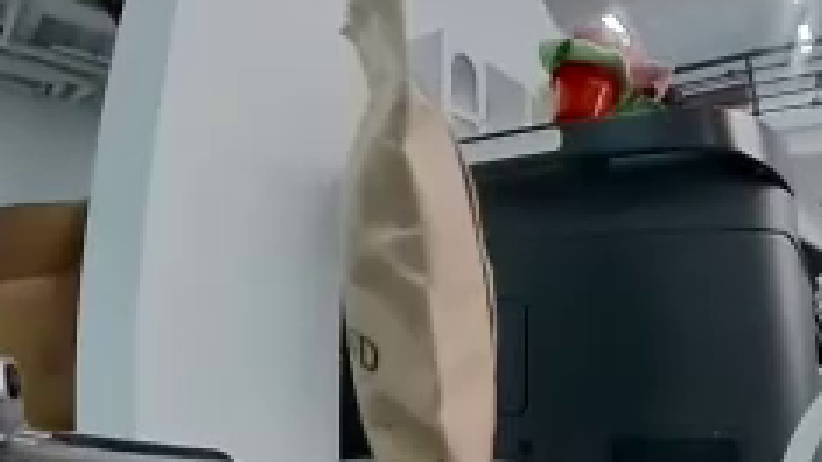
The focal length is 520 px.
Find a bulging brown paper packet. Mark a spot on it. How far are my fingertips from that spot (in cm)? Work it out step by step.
Where the fingertips would meet: at (425, 441), depth ≈ 10.7 cm
Bulging brown paper packet: at (417, 285), depth ≈ 8.3 cm
Forward = object depth - fingertip depth = 8.3 - 10.7 = -2.4 cm
Right of the fingertips ≈ 0.1 cm
Down from the fingertips ≈ -3.8 cm
Total distance = sqrt(forward^2 + right^2 + down^2) = sqrt((-2.4)^2 + 0.1^2 + (-3.8)^2) = 4.5 cm
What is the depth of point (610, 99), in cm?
52.8
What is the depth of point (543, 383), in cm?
51.5
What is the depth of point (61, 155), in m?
3.314
